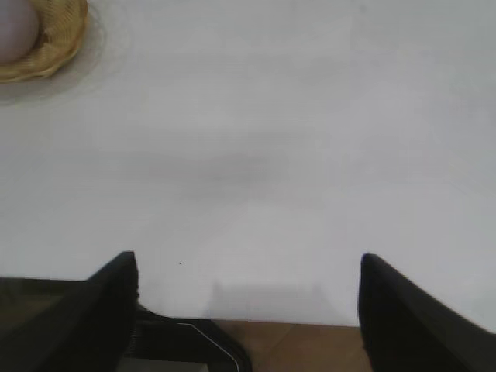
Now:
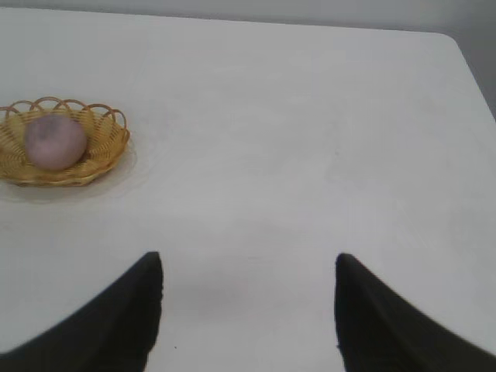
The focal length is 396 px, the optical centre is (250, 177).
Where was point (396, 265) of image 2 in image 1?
[428, 157]
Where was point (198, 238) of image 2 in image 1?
[192, 138]
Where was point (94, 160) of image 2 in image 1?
[53, 43]
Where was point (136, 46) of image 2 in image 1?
out of view
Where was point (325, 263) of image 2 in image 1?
[344, 160]
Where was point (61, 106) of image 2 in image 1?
out of view
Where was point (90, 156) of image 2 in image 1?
[47, 39]
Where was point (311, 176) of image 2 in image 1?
[327, 45]
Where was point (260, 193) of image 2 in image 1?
[263, 74]
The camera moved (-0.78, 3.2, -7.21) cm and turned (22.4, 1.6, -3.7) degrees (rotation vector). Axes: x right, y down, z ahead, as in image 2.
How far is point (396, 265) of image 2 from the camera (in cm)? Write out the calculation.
Match in image 1: (428, 157)
Lens distortion: small
Without the rotation = (428, 157) rotated by (-22.4, -1.6, 3.7) degrees = (422, 329)
Parallax in y = 329 - 265 = 64 px
Pixels from centre = 329 - 177 = 152 px
Depth = (focal length * move down - pixels from centre * move ahead) / parallax = (396 * 3.2 - 152 * (-7.21)) / 64 = (1267.2 - (-1095.92)) / 64 = 2363.12 / 64 = 36.9 cm
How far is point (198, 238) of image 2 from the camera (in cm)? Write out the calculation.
Match in image 1: (192, 138)
Lens distortion: small
Without the rotation = (192, 138) rotated by (-22.4, -1.6, 3.7) degrees = (176, 292)
Parallax in y = 292 - 238 = 54 px
Pixels from centre = 292 - 177 = 115 px
Depth = (focal length * move down - pixels from centre * move ahead) / parallax = (396 * 3.2 - 115 * (-7.21)) / 54 = (1267.2 - (-829.15)) / 54 = 2096.35 / 54 = 38.8 cm
